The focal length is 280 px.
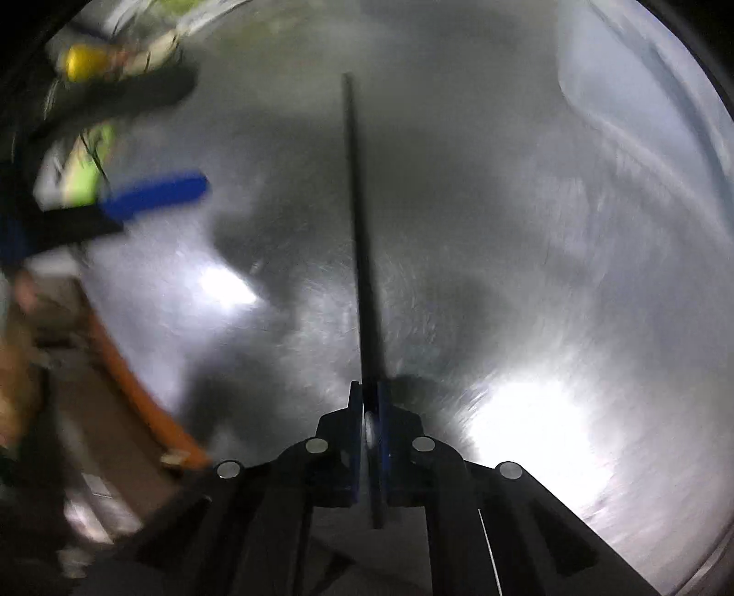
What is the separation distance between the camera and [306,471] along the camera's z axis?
6.2 cm

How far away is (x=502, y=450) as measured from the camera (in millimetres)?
106

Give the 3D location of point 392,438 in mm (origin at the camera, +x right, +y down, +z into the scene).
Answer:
(8, 38, 79)

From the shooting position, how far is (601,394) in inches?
3.60

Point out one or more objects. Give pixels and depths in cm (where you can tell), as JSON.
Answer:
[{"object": "black chopstick", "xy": [360, 239], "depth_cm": 11.0}, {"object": "steel table", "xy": [528, 229]}]

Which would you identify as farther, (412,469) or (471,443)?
(471,443)

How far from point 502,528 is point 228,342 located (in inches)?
5.57

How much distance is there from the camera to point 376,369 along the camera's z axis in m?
0.116

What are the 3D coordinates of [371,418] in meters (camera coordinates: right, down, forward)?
(0.002, 0.042, 0.107)

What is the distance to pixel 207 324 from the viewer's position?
13.7 centimetres

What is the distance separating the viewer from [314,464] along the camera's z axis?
6.6cm

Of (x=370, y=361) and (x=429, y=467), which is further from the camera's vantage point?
(x=370, y=361)

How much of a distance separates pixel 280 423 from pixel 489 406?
0.101 metres

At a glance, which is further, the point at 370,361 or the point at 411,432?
the point at 370,361

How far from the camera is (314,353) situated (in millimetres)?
123

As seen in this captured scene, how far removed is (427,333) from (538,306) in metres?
0.046

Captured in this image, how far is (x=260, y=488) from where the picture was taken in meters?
0.060
